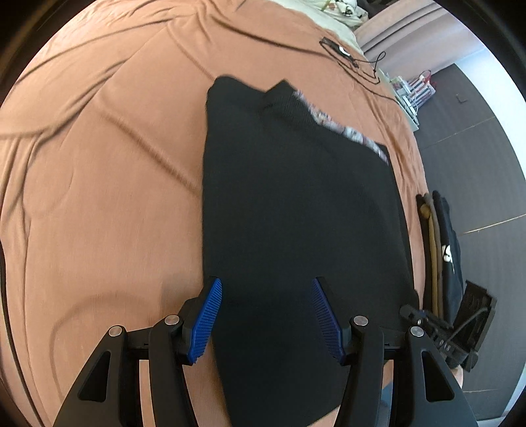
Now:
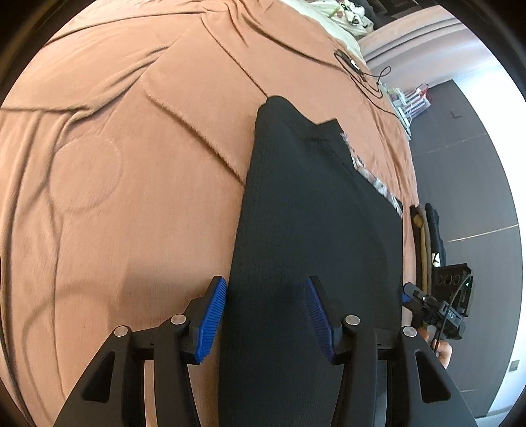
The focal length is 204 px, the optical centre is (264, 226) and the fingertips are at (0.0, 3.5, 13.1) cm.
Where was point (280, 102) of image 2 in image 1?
[226, 82]
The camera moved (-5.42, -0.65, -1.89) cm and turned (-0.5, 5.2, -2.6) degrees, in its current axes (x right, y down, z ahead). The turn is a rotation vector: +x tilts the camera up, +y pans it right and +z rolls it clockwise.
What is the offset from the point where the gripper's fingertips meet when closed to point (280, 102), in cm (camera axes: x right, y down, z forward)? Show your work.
In image 1: (226, 82)
Lens distortion: too large to triangulate
Estimated depth ≈ 17.4 cm
Right of the camera ≈ 1.6 cm
Down from the camera ≈ -12.2 cm
From the fingertips = (right, down, depth) − fingertips = (1.6, -12.2, 17.4) − (0.0, 3.5, 13.1) = (1.6, -15.7, 4.3) cm
Between the fingers? no
